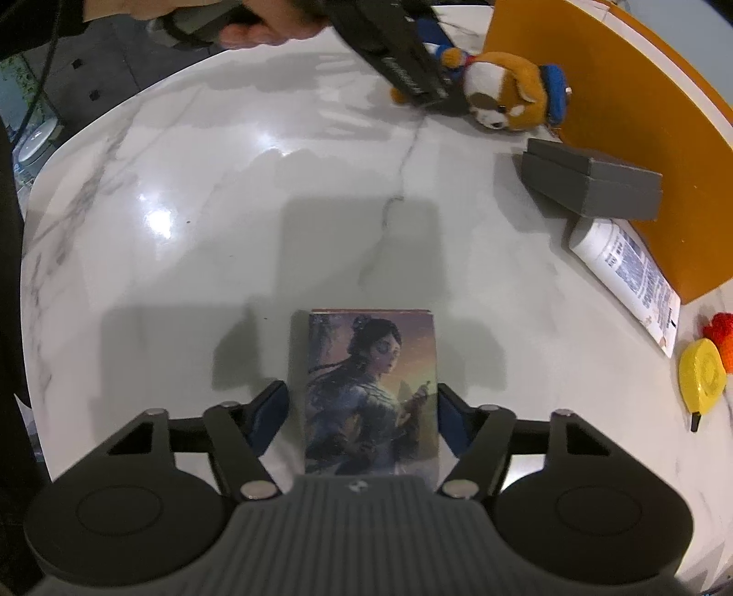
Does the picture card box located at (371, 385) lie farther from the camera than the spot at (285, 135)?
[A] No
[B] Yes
[A] No
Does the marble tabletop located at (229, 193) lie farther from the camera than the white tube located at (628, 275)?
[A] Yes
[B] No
[A] Yes
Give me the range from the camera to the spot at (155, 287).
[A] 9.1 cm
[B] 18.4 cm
[B] 18.4 cm
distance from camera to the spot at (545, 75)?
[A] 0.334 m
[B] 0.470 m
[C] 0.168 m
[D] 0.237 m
[C] 0.168 m
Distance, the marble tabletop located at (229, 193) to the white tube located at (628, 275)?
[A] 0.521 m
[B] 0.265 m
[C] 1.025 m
[B] 0.265 m
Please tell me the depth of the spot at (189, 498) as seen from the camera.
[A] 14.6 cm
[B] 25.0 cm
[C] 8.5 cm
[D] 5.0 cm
[D] 5.0 cm
